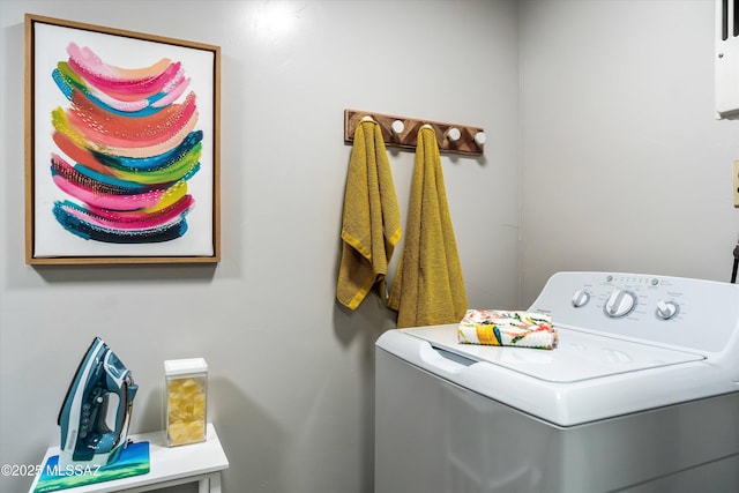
Looking at this photo, what's the depth of the framed abstract painting? Round it.

From the viewpoint of this photo, the framed abstract painting is 4 ft away.

Which of the yellow hand towel at (427, 249) and the steam iron is at the front, depth-wise?

Depth-wise, of the yellow hand towel at (427, 249) and the steam iron, the nearer is the steam iron.

I need to know: is the washer lid at (562, 357) over 2 ft from the camera?

yes

So how far away from us is pixel (338, 94) in this picture? Round it.

From the lens, pixel (338, 94) is about 5 ft away.

